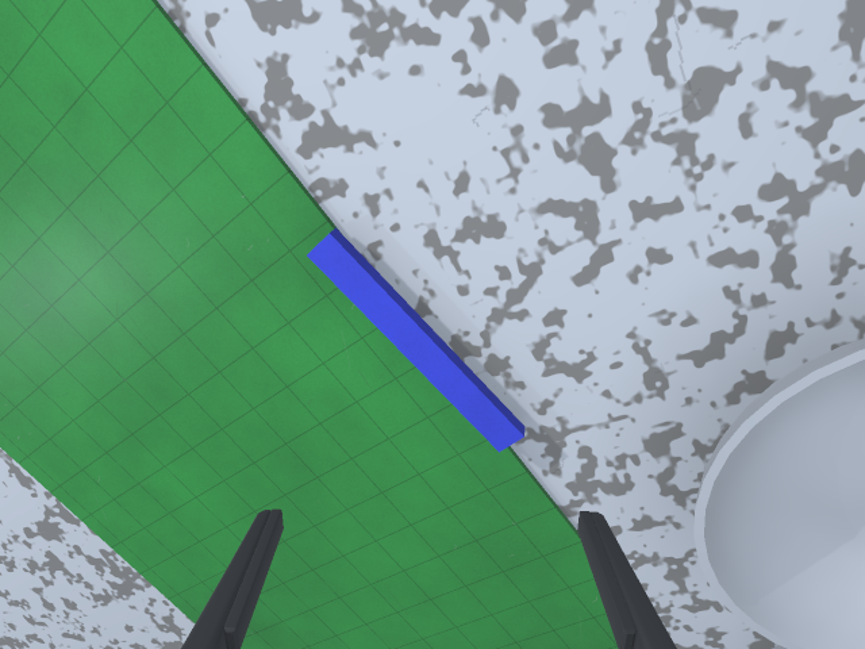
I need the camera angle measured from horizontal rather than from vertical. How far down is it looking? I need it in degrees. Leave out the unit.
63
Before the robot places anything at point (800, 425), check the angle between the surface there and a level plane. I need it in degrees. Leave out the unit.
0
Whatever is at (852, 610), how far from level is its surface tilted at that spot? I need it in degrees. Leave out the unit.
49
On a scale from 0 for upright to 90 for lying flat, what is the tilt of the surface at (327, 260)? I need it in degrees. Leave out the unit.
90
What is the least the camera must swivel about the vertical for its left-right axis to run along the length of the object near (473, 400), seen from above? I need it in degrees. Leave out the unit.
47
